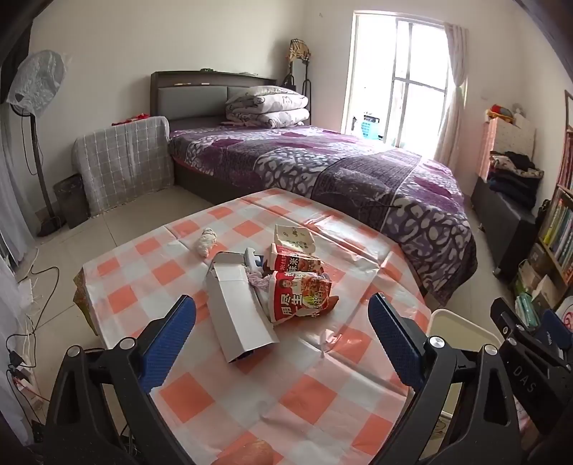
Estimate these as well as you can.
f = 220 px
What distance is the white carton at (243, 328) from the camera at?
0.254 metres.

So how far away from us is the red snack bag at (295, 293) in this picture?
0.292 metres.

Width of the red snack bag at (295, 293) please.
0.080 metres.

